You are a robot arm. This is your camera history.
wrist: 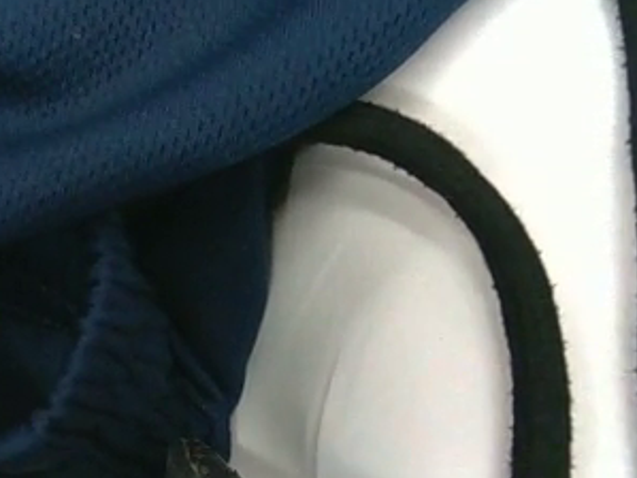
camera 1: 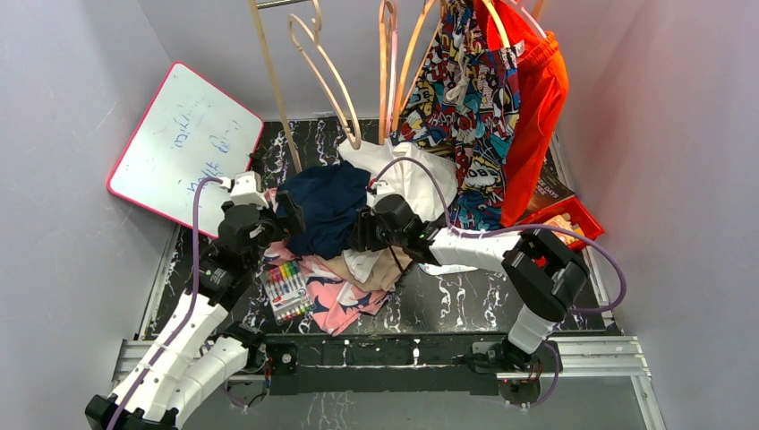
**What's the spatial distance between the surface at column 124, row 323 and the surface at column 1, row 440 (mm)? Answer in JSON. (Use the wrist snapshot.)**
{"answer_mm": 22}

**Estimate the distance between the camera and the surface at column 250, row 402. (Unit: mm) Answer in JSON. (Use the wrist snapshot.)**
{"answer_mm": 149}

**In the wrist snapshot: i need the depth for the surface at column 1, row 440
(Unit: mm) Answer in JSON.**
{"answer_mm": 112}

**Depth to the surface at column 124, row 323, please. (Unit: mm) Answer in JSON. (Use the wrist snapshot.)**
{"answer_mm": 119}

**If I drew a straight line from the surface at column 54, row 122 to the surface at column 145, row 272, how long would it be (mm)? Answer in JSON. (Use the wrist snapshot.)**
{"answer_mm": 27}

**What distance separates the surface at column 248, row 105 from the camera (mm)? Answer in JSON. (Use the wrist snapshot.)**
{"answer_mm": 111}

